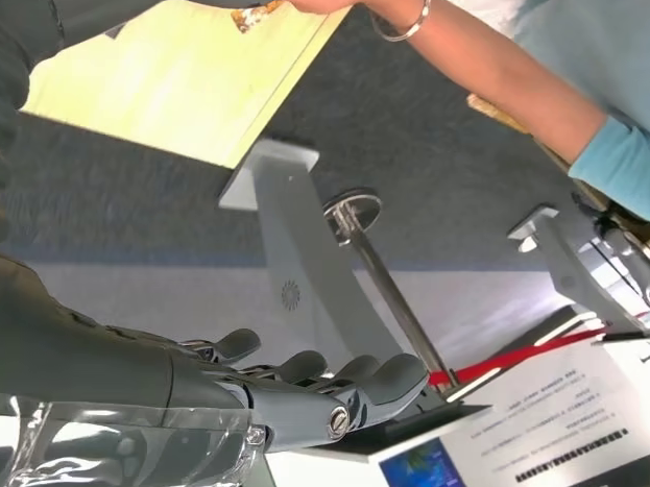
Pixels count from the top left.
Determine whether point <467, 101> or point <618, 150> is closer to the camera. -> Point <618, 150>
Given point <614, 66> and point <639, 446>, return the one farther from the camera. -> Point <639, 446>
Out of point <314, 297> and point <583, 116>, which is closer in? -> Point <583, 116>
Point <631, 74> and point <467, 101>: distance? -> Approximately 1436 millimeters
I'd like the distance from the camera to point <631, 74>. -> Approximately 593 millimeters
